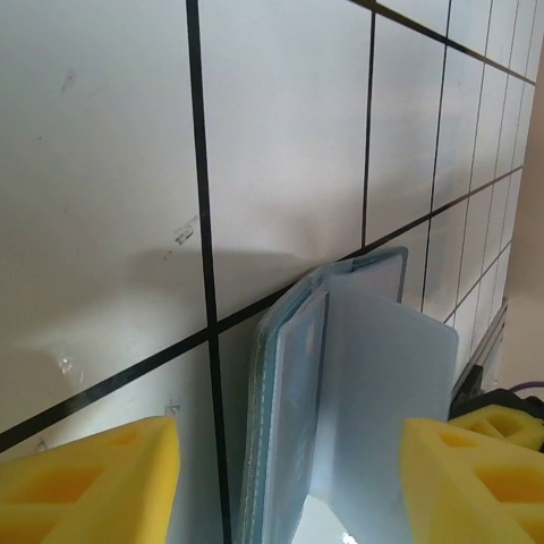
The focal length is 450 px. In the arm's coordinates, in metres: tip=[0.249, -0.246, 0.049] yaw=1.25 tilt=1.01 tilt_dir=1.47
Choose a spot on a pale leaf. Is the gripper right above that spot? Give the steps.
Pale leaf: at (392, 397)
Going straight down, the gripper lands at: (158, 385)
Error right in the picture ≈ 0.062 m
Error up in the picture ≈ -0.022 m
Picture right, in the arm's axes = (cos(yaw), sin(yaw)) = (cos(1.25), sin(1.25)) = (0.315, 0.949)
Picture up, in the arm's axes = (-sin(yaw), cos(yaw)) = (-0.949, 0.315)
Move = error right * picture right + error up * picture up = 0.062 * (0.315, 0.949) + (-0.022) * (-0.949, 0.315) = (0.040, 0.052) m
Target = tip + move = (0.249, -0.246) + (0.040, 0.052) = (0.289, -0.194) m
Length of the move = sqrt(0.040^2 + 0.052^2) = 0.066 m
Lined up (within 0.02 m)? 0.066 >= 0.02, so no
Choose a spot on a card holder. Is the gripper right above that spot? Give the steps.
Card holder: at (285, 340)
Going straight down, the gripper lands at: (158, 385)
Error right in the picture ≈ 0.032 m
Error up in the picture ≈ 0.005 m
Picture right, in the arm's axes = (cos(yaw), sin(yaw)) = (cos(1.25), sin(1.25)) = (0.315, 0.949)
Picture up, in the arm's axes = (-sin(yaw), cos(yaw)) = (-0.949, 0.315)
Move = error right * picture right + error up * picture up = 0.032 * (0.315, 0.949) + 0.005 * (-0.949, 0.315) = (0.005, 0.032) m
Target = tip + move = (0.249, -0.246) + (0.005, 0.032) = (0.254, -0.214) m
Length of the move = sqrt(0.005^2 + 0.032^2) = 0.032 m
Lined up (within 0.02 m)? 0.032 >= 0.02, so no
